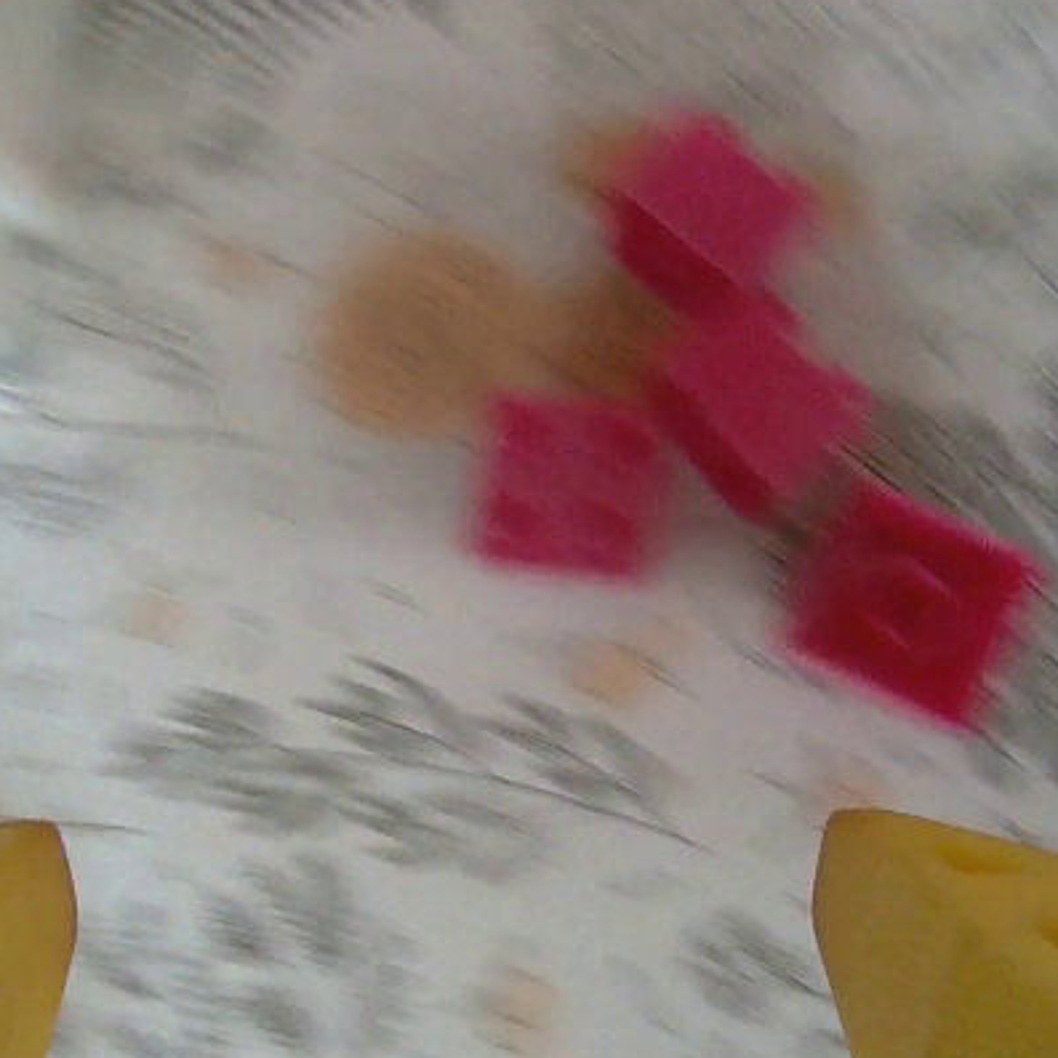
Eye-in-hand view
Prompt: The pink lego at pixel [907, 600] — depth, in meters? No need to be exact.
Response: Around 0.17 m.

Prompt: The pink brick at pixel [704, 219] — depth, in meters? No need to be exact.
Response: Around 0.18 m.

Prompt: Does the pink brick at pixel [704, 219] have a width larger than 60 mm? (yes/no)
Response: No.

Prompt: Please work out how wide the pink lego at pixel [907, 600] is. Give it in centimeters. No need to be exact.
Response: Around 3 cm.

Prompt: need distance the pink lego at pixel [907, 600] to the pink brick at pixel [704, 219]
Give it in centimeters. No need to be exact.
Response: Around 7 cm.

